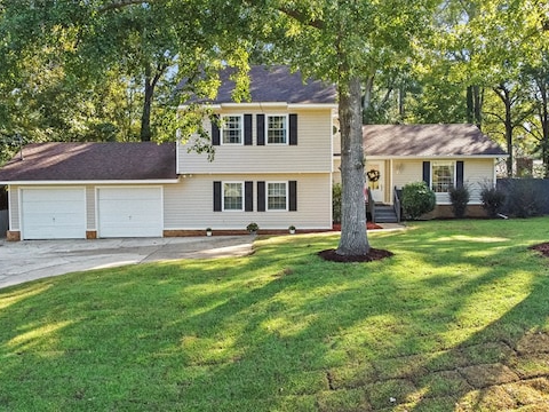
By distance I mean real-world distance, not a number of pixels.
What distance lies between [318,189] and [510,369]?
549 inches

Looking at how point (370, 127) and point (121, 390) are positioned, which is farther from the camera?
point (370, 127)

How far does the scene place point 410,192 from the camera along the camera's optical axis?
777 inches

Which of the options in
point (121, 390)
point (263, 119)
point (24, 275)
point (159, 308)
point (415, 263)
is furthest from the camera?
point (263, 119)

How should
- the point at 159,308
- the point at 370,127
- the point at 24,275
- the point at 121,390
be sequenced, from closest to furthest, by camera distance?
the point at 121,390 → the point at 159,308 → the point at 24,275 → the point at 370,127

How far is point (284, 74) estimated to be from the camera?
19505 mm

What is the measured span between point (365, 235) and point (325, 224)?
867cm

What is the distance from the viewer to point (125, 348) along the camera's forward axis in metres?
5.50

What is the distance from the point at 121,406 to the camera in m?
4.24

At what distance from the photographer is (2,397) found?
14.5ft

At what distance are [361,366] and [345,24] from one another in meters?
5.50

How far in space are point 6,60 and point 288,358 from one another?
6123 millimetres

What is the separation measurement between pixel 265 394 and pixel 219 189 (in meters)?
14.1

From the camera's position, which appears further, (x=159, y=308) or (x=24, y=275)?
(x=24, y=275)

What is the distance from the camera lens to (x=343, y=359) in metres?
4.97

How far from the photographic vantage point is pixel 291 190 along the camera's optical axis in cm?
1823

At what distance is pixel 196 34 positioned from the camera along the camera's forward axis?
892 cm

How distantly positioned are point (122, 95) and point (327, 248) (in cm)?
2079

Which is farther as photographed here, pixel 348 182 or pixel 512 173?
pixel 512 173

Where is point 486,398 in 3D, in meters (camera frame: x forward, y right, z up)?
(4.18, 1.87, -1.70)

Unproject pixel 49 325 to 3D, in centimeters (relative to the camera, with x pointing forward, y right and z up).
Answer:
(635, -317, -169)

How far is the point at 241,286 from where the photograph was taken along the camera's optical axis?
7.75 meters

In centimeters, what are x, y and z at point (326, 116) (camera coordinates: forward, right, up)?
(1797, 200, 347)
